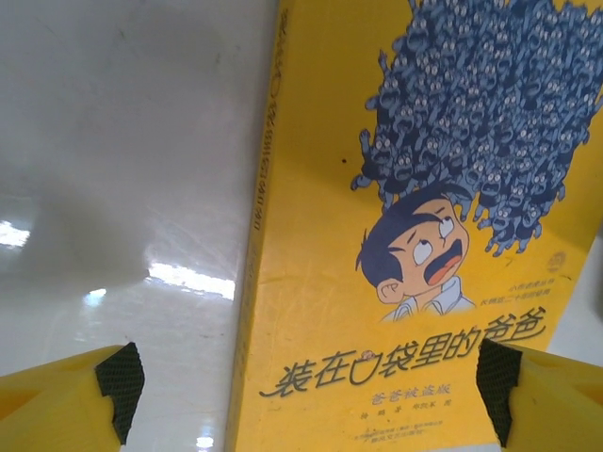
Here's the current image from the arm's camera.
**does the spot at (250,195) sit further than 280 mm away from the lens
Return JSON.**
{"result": false}

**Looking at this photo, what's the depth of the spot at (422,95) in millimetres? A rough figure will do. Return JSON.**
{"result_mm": 106}

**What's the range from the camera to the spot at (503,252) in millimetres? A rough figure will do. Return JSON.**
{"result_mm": 142}

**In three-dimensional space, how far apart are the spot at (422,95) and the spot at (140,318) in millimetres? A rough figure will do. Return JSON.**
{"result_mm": 109}

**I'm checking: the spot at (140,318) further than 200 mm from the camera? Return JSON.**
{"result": false}

